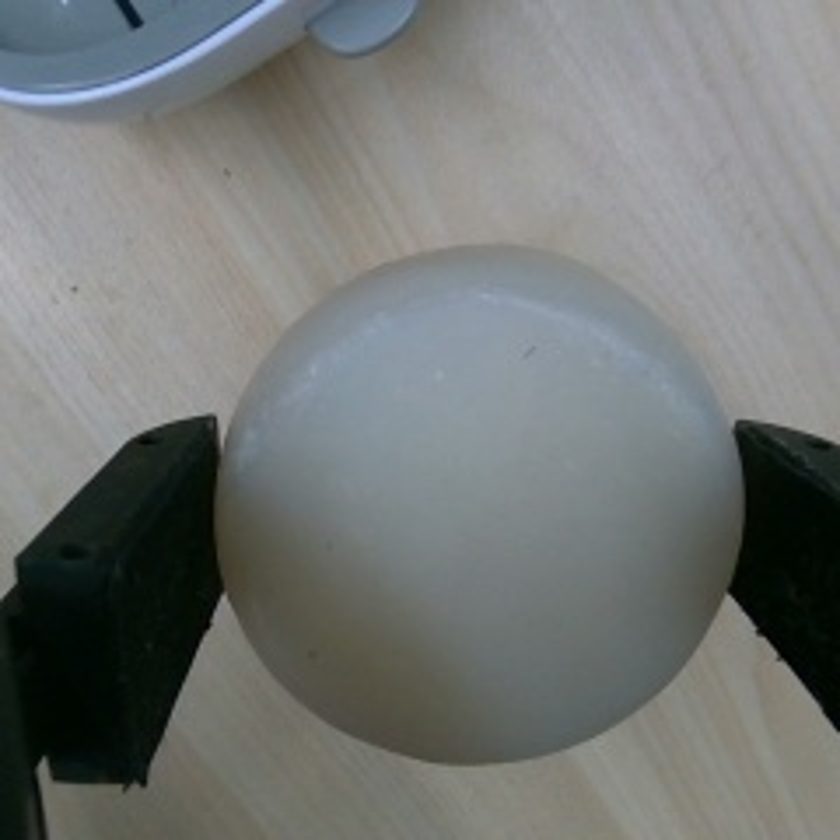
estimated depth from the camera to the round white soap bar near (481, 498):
79 millimeters
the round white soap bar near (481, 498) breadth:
57 millimeters
